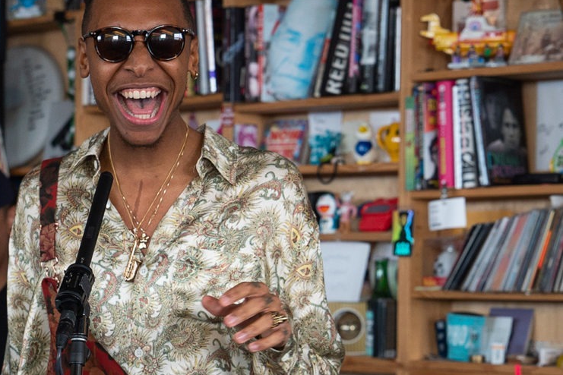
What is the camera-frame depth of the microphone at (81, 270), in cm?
130.2
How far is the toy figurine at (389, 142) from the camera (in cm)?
370.1
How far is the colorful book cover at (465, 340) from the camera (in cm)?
347.9
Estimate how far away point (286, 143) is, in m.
3.971
